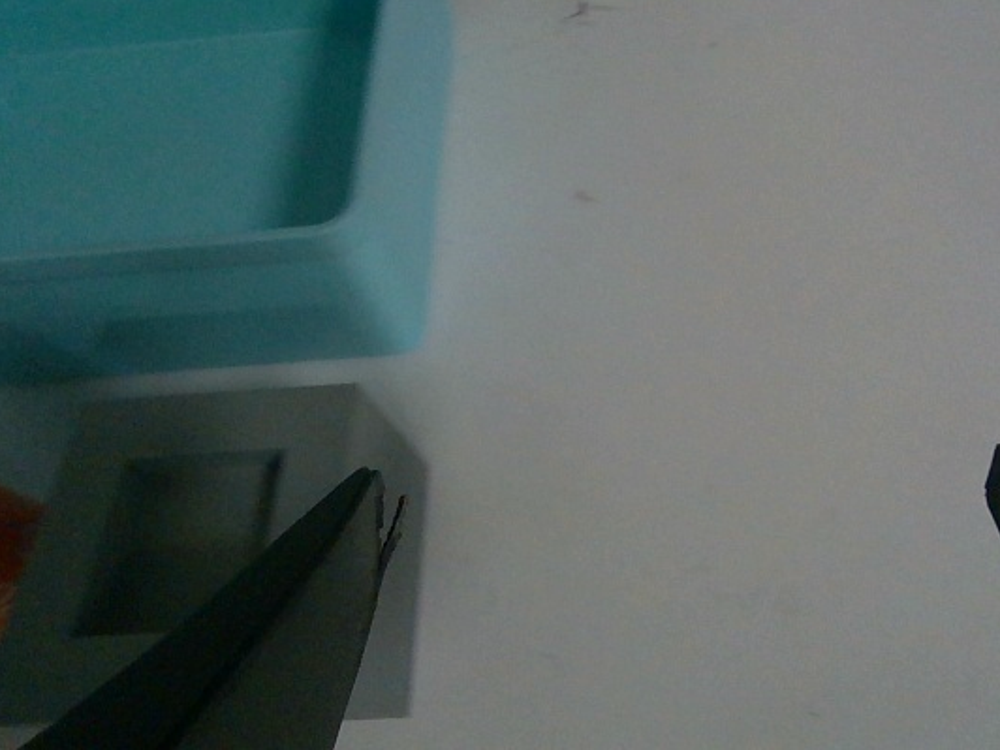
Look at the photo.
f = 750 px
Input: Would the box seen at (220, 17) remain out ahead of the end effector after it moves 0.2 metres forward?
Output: Yes.
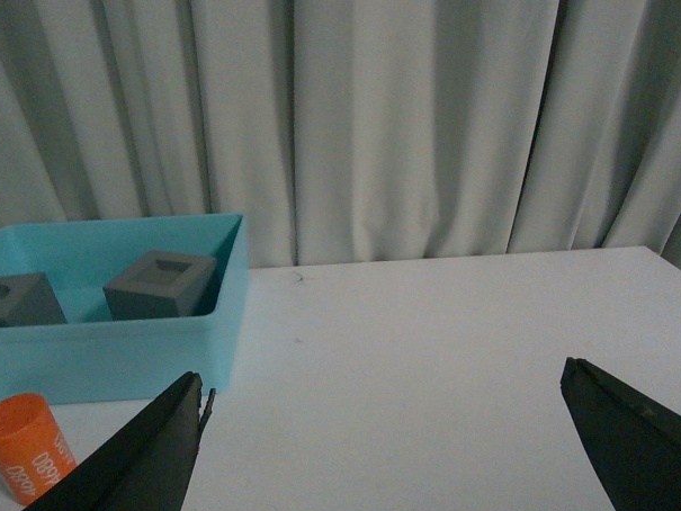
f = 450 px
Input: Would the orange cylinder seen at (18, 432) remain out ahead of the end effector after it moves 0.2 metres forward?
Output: No.
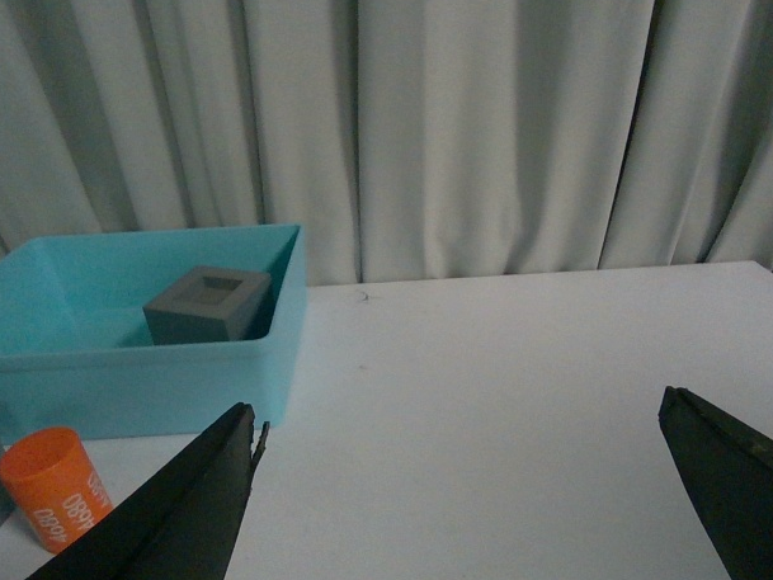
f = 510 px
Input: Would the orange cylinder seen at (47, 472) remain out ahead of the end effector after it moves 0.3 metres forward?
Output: No.
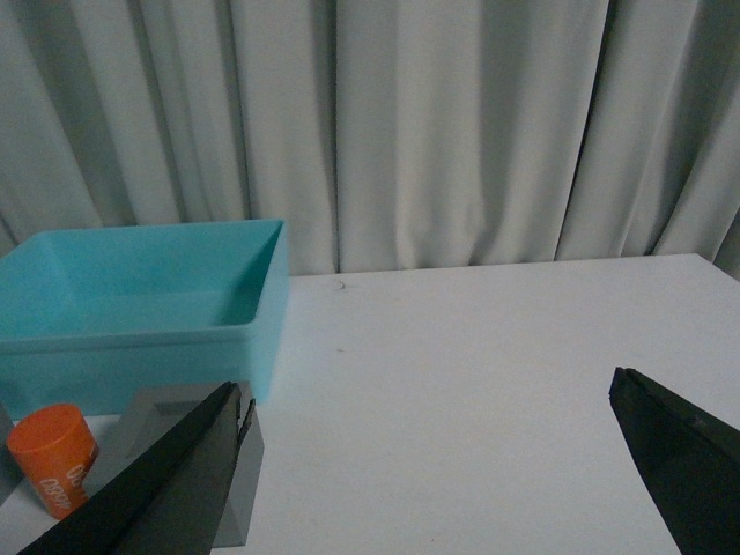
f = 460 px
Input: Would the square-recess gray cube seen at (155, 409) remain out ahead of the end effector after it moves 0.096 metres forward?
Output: Yes.
